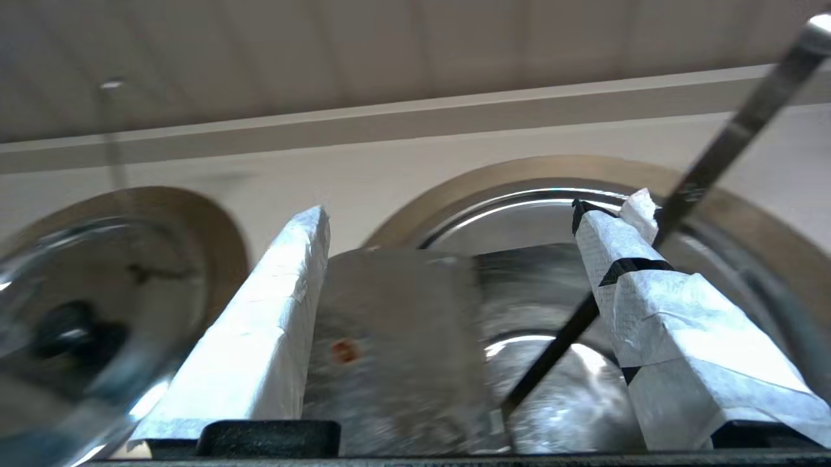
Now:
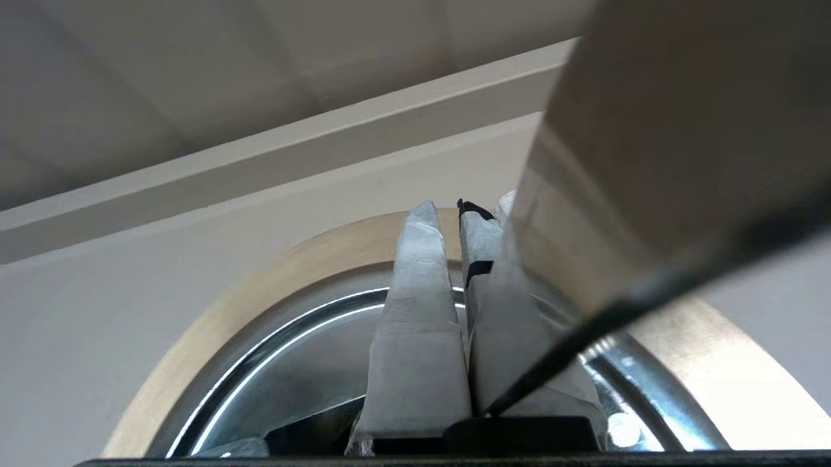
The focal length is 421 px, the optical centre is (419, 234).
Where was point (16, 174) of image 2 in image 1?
[351, 82]
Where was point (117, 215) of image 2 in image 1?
[403, 119]
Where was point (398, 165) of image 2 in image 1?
[603, 124]
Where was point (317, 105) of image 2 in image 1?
[556, 78]
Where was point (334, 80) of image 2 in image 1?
[577, 62]
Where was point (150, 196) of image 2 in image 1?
[432, 110]
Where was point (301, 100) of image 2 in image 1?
[549, 71]
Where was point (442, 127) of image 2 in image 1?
[640, 105]
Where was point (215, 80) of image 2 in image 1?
[507, 45]
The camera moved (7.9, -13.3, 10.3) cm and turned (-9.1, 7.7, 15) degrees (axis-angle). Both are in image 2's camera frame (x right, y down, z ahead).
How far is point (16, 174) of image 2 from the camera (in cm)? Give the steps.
In image 1: (351, 82)
Lens distortion: small
Without the rotation = (351, 82) rotated by (9.1, -7.7, -15) degrees = (233, 28)
Disparity in x = 233 - 16 = 217 px
Pixels from centre = 233 - 419 = -186 px
Depth = (focal length * move right - pixels from centre * move ahead) / disparity = (421 * 7.9 - (-186) * 10.3) / 217 = (3325.9 - (-1915.8)) / 217 = 5241.7 / 217 = 24.2 cm
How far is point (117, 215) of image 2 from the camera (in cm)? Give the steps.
In image 1: (403, 119)
Lens distortion: small
Without the rotation = (403, 119) rotated by (9.1, -7.7, -15) degrees = (303, 57)
Disparity in x = 303 - 117 = 186 px
Pixels from centre = 303 - 419 = -116 px
Depth = (focal length * move right - pixels from centre * move ahead) / disparity = (421 * 7.9 - (-116) * 10.3) / 186 = (3325.9 - (-1194.8)) / 186 = 4520.7 / 186 = 24.3 cm
